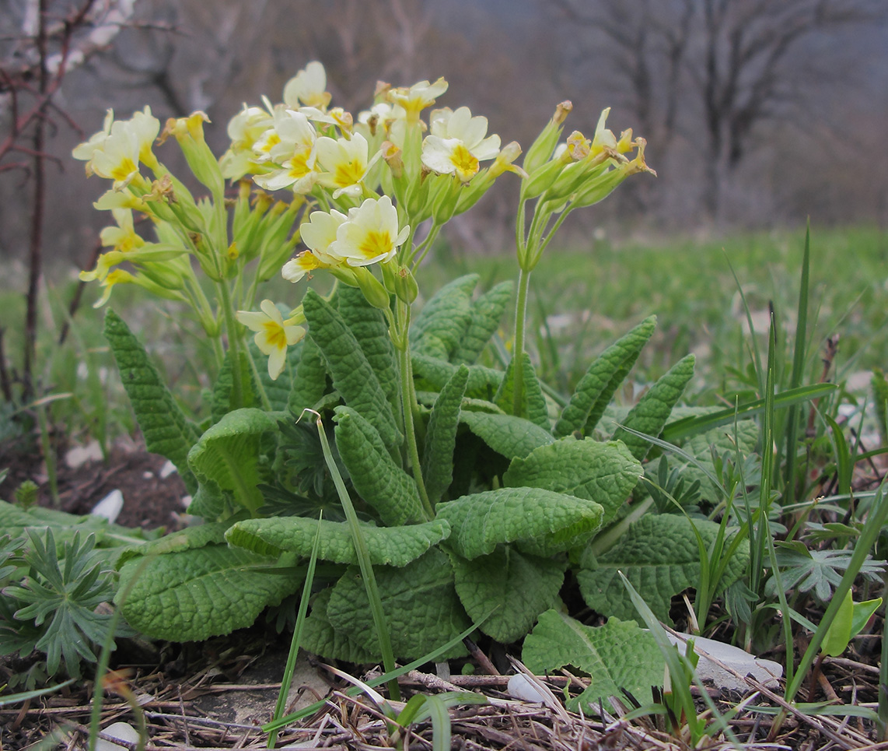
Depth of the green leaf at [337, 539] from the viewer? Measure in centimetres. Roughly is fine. roughly 29 cm
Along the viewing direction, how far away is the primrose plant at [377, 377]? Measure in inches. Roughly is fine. roughly 13 in
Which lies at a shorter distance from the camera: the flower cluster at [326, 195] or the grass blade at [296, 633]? the grass blade
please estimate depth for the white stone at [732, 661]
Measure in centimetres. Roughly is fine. roughly 29 cm
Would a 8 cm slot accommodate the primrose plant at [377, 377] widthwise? no
